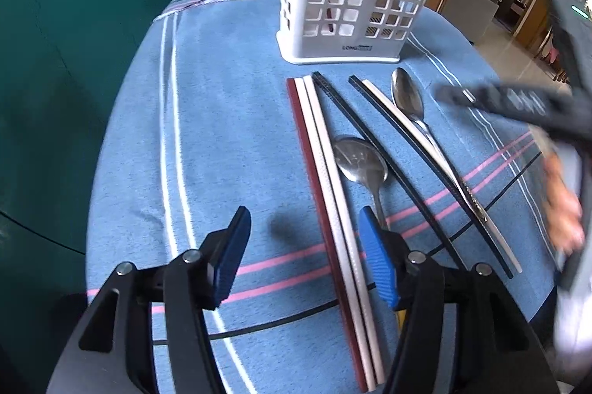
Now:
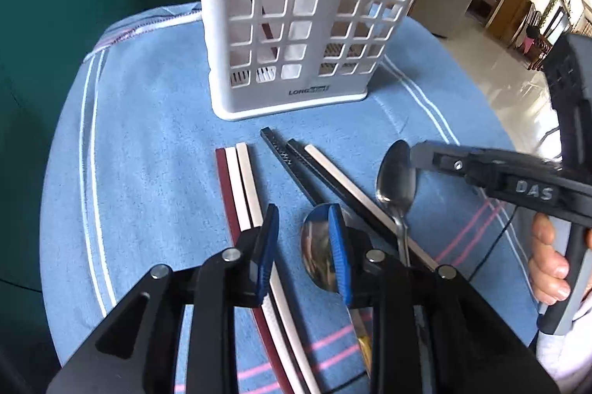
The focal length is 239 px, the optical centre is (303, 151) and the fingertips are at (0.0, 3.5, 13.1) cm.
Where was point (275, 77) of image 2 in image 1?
[334, 33]
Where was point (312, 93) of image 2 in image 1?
[359, 51]
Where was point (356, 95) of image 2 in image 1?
[392, 58]
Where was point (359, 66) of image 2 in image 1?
[394, 33]
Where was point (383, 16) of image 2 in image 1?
out of view
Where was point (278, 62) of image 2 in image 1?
[338, 21]
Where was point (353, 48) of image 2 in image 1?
[390, 17]
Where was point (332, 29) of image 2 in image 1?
[376, 2]
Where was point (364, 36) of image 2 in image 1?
[398, 9]
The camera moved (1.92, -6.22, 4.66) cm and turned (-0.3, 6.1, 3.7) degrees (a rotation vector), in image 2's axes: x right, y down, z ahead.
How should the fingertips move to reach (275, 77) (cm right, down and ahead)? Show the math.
Match in image 1: (334, 33)
Lens distortion: too large to triangulate
Depth by eye: about 15.8 cm
Right of the camera: about -2.0 cm
Down from the camera: about -5.1 cm
From the fingertips = (right, down, depth) - fingertips = (-2.0, -5.1, 15.8) - (0.0, 3.5, 13.1) = (-2.0, -8.6, 2.7) cm
Between the fingers? no
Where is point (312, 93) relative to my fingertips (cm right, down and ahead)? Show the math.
Match in image 1: (359, 51)
Lens distortion: too large to triangulate
Depth by eye: about 18.7 cm
Right of the camera = (x - centre x) * depth / focal length = (312 - 303) * 18.7 / 239 = 0.7 cm
Down from the camera = (y - centre y) * depth / focal length = (93 - 151) * 18.7 / 239 = -4.5 cm
From the fingertips = (right, down, depth) - fingertips = (0.7, -4.5, 18.7) - (0.0, 3.5, 13.1) = (0.7, -8.0, 5.6) cm
Between the fingers? no
